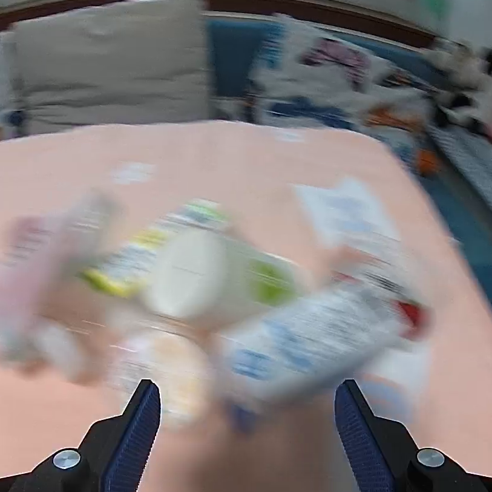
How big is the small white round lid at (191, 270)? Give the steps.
Actual size ≈ 4.9 cm
Edge pixels: (173, 319), (207, 230)
Apparent size = √((207 − 173)² + (319 − 230)²) = 95 px
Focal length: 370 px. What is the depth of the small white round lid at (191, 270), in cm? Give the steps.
Distance from the camera = focal length × actual size ÷ apparent size = 370 × 4.9 ÷ 95 = 19.1 cm
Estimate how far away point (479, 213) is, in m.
0.946
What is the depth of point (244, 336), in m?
0.188
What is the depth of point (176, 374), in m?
0.210
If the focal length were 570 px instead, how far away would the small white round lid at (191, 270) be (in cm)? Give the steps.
Distance from the camera = focal length × actual size ÷ apparent size = 570 × 4.9 ÷ 95 = 29.4 cm
